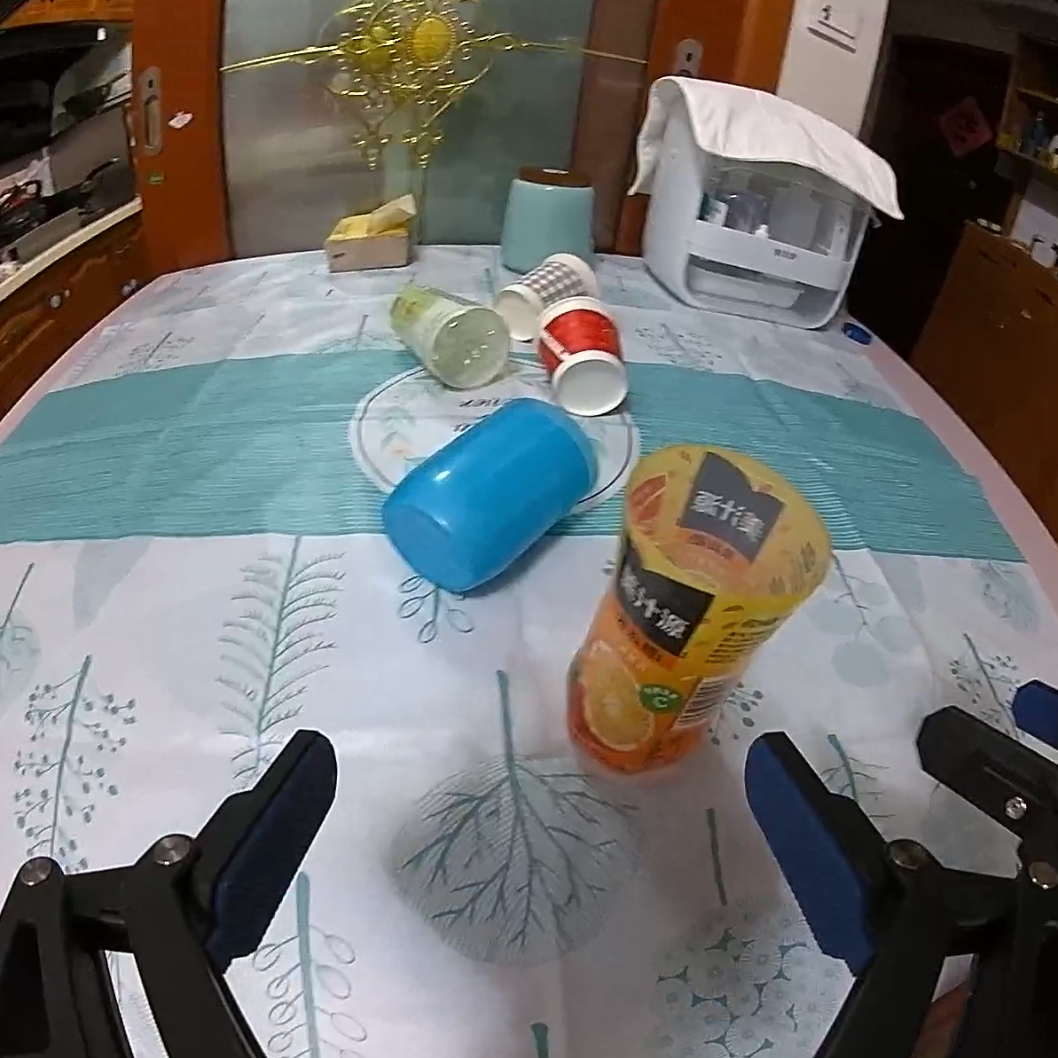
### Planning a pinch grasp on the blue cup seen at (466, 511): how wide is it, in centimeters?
My estimate is 6 centimeters.

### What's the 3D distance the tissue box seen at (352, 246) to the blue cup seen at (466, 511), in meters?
About 0.52 meters.

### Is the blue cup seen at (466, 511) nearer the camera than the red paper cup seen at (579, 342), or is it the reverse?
The blue cup sits closer.

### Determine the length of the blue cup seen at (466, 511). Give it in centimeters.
Roughly 11 centimeters at its longest.

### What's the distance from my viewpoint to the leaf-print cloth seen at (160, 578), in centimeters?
Maybe 25 centimeters.

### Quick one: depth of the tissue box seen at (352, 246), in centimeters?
That's 54 centimeters.

